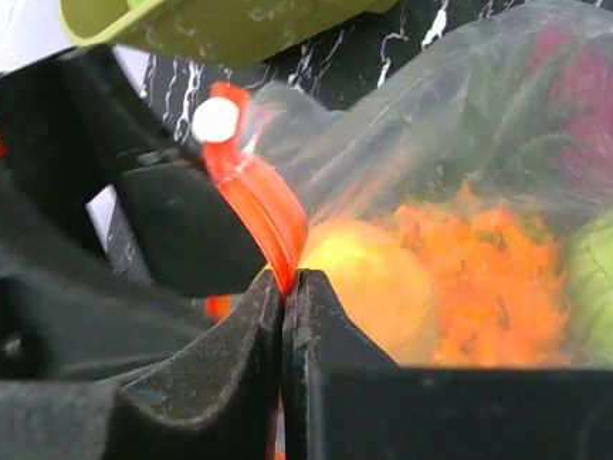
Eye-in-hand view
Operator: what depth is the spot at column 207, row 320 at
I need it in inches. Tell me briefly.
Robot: The spot at column 207, row 320 lies at roughly 6.5 inches from the camera.
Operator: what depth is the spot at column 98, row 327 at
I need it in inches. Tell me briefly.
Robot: The spot at column 98, row 327 lies at roughly 6.4 inches from the camera.
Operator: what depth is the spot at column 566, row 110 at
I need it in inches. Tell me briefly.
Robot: The spot at column 566, row 110 lies at roughly 14.2 inches from the camera.
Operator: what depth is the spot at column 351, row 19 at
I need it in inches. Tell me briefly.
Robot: The spot at column 351, row 19 lies at roughly 19.8 inches from the camera.
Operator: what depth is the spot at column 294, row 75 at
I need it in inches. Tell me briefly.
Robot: The spot at column 294, row 75 lies at roughly 21.5 inches from the camera.
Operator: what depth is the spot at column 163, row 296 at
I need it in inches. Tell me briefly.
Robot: The spot at column 163, row 296 lies at roughly 6.5 inches from the camera.
